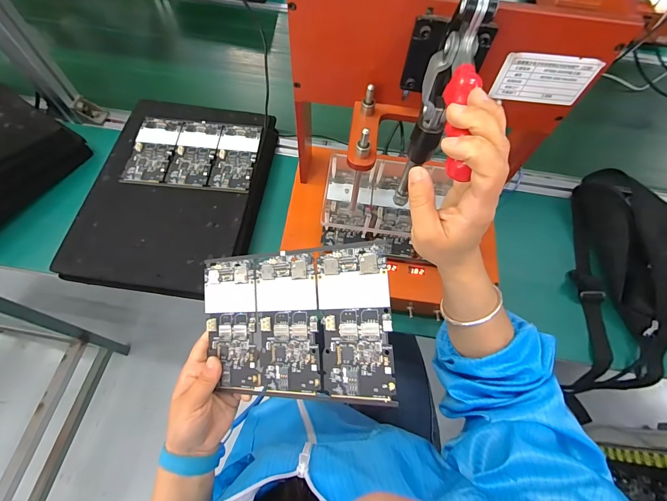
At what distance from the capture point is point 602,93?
74.9 centimetres

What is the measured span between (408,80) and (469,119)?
152 mm

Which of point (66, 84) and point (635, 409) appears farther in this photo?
point (635, 409)

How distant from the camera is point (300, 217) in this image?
50.8 cm

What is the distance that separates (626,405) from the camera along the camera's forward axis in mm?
1122

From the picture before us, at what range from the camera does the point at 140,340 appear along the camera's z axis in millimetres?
1204

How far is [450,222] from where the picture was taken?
24.3 cm

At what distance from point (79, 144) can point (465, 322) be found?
2.255 ft

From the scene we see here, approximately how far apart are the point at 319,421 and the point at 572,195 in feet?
1.96

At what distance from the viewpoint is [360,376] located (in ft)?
0.94

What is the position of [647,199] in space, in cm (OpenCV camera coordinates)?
(52.5, -8.5, 54.9)

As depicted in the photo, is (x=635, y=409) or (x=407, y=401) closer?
(x=407, y=401)

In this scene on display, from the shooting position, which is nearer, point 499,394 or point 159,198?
point 499,394

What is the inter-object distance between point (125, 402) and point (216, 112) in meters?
1.07

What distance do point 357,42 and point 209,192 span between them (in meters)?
0.32

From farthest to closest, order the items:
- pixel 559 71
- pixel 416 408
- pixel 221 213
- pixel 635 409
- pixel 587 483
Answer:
pixel 635 409, pixel 416 408, pixel 221 213, pixel 559 71, pixel 587 483

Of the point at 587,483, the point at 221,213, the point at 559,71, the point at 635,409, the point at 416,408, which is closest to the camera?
the point at 587,483

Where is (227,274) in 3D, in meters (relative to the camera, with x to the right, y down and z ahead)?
(-0.116, 0.026, 0.357)

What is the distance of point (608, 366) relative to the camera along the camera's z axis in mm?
496

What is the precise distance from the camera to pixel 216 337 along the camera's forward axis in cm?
35.6

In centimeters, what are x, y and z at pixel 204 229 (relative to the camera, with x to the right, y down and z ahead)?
(-19.6, -3.1, 50.0)

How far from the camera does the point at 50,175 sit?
568mm

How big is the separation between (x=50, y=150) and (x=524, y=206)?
842mm
